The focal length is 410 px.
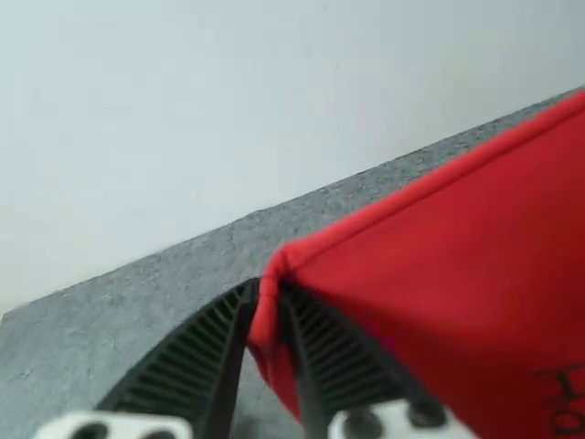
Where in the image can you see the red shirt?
(458, 273)

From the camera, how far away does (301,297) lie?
0.12 m

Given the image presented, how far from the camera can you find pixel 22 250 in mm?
450

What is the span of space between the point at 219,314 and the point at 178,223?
33.3cm

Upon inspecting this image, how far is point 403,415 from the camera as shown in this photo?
0.07 meters

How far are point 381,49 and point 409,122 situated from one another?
0.07m

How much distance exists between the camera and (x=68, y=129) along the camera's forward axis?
1.212 feet

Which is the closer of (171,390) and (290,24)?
(171,390)

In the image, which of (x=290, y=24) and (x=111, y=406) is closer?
(x=111, y=406)

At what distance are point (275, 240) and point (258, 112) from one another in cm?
12.1

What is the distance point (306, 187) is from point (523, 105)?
0.718 feet

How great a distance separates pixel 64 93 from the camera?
0.34 meters

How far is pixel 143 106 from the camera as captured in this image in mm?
363

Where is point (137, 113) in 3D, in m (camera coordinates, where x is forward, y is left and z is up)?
(0.367, 0.129, 0.090)

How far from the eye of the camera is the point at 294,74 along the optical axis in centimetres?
36.6

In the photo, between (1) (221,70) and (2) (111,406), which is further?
(1) (221,70)

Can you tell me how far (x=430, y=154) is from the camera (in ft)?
1.22

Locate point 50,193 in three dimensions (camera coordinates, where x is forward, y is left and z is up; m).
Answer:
(0.413, 0.231, 0.022)
